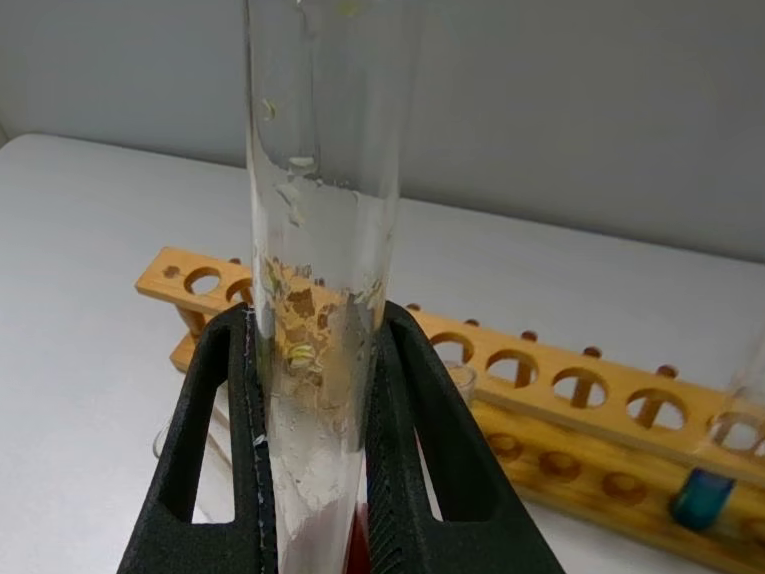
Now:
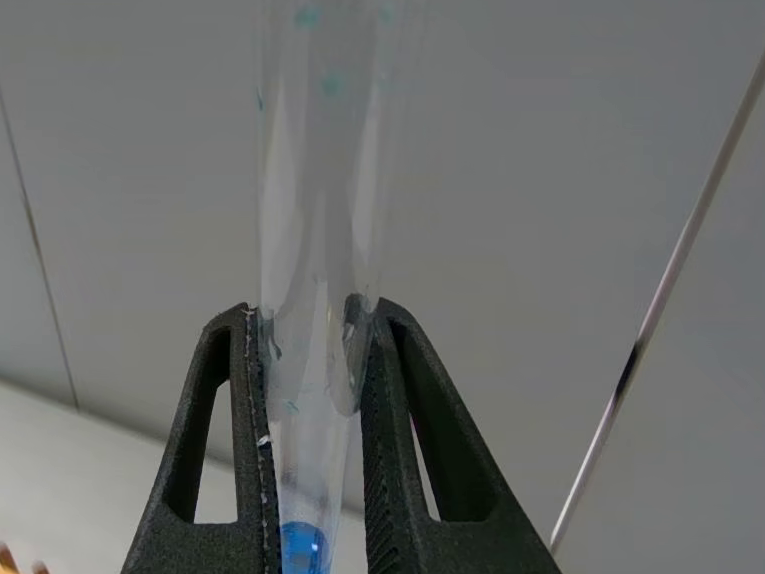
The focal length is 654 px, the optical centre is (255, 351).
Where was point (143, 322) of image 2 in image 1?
[416, 54]
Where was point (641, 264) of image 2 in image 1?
out of view
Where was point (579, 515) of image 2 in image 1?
out of view
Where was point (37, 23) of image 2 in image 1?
out of view
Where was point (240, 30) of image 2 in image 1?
out of view
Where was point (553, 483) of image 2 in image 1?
out of view
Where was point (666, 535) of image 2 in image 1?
out of view
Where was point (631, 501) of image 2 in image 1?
out of view
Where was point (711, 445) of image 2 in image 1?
out of view
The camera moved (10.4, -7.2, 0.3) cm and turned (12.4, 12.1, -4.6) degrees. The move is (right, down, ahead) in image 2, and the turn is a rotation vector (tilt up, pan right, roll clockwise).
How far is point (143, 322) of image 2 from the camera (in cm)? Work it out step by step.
Same point in image 1: (416, 54)
Lens distortion: small
Corrected for the turn = (416, 54) rotated by (-12.4, -12.1, 4.6) degrees = (284, 225)
Parallax in x = 284 − 143 = 141 px
Pixels from centre = 284 − 255 = 29 px
Depth = (focal length × move right − pixels from centre × move ahead) ÷ parallax = (654 × 10.4 − 29 × 0.3) ÷ 141 = (6801.6 − 8.7) ÷ 141 = 6792.9 ÷ 141 = 48.2 cm
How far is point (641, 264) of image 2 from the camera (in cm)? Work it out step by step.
Same point in image 1: out of view, so can't triangulate
Depth ≈ 29.3 cm
